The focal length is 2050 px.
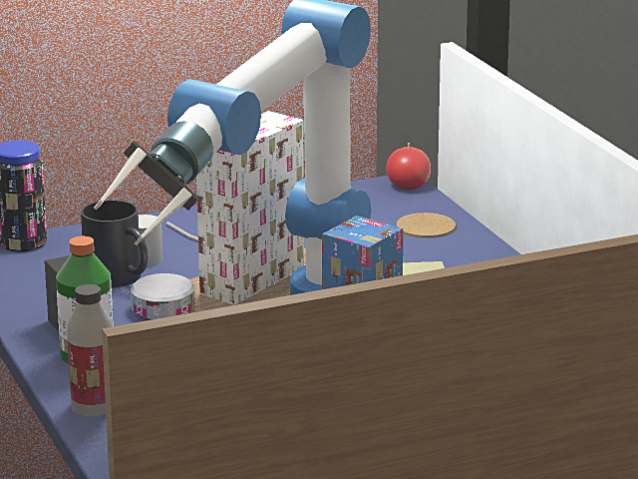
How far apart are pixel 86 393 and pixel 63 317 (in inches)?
5.98

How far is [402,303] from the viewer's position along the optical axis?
222.3 centimetres

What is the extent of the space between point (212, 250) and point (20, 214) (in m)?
0.32

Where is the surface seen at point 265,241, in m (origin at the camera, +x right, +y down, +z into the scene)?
(-0.072, 0.003, 2.764)

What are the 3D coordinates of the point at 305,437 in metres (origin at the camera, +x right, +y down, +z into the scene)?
(-0.015, 0.216, 2.238)

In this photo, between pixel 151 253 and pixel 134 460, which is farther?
pixel 151 253

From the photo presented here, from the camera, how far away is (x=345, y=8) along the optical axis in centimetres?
256.8

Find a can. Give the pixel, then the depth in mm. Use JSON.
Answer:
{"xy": [162, 296], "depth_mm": 2685}

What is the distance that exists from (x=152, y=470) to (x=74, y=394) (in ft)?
1.01

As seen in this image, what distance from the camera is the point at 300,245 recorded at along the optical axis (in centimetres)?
283.3

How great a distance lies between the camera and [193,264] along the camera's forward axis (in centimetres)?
286.6

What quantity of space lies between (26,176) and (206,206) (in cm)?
30.3

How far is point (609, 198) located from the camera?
2.73m

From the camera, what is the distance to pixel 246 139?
250.3 centimetres

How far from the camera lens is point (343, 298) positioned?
2.19 meters

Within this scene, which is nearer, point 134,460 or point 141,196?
point 134,460

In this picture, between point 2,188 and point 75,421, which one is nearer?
point 75,421

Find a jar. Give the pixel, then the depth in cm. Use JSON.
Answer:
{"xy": [22, 197], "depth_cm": 287.1}

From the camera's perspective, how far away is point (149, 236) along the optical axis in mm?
2842
